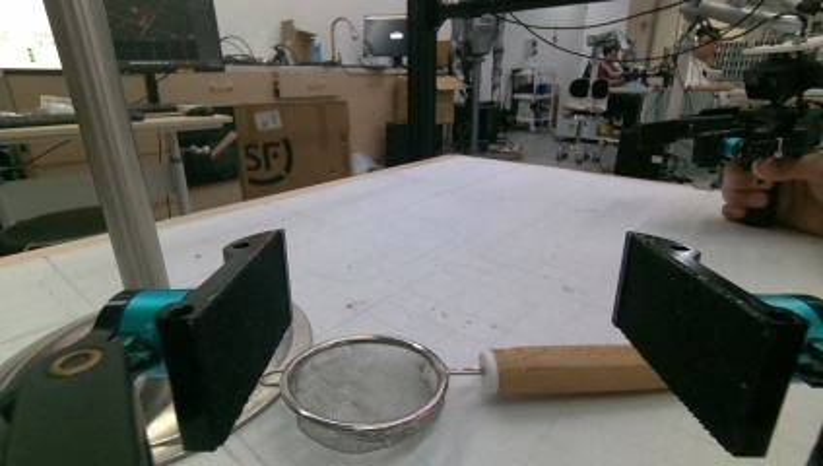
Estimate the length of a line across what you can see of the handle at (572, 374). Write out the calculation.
Physical span: about 2.0 cm
Edge pixels: (572, 346), (572, 393)
Span in the image = 393 - 346 = 47 px
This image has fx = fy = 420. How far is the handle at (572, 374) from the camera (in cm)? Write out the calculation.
Depth = focal length * physical span / span in the image = 420 * 2.0 / 47 = 17.9 cm
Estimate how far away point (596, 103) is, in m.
4.069
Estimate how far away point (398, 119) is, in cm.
360.6
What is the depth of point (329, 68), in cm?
302.9
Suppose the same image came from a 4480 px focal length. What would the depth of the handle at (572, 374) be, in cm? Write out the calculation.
Depth = focal length * physical span / span in the image = 4480 * 2.0 / 47 = 190.6 cm
